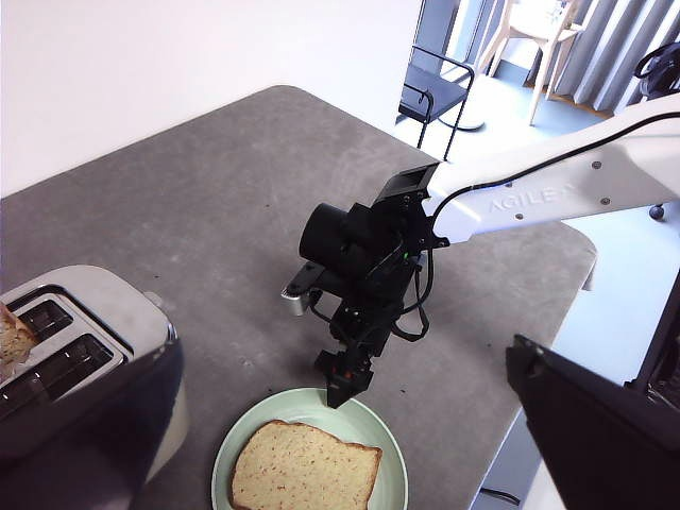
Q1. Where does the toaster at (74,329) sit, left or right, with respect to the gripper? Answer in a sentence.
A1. With the gripper as reference, the toaster at (74,329) sits to the left.

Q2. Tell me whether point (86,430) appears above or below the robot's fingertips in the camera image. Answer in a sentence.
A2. In the camera image, point (86,430) is below the robot's fingertips.

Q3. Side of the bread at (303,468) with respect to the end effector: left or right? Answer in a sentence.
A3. To line up with the bread at (303,468), the gripper must shift left.

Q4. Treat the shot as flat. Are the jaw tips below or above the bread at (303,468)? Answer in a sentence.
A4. In the shot, the jaw tips are above the bread at (303,468).

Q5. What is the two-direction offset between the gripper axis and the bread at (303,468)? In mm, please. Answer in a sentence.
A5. To line the gripper up with the bread at (303,468) in its own frame, it should move 49 millimeters to the left and 321 millimeters down.

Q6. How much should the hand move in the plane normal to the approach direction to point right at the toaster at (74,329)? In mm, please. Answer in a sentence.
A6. The in-plane displacement from the gripper axis to the toaster at (74,329) amounts to 230 millimeters to the left and 130 millimeters down.

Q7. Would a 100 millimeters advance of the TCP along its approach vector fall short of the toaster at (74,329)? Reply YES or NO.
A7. YES.

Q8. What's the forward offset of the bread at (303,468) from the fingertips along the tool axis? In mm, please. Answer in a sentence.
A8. In the gripper's forward direction, the gap from the tips to the bread at (303,468) measures 298 millimeters.

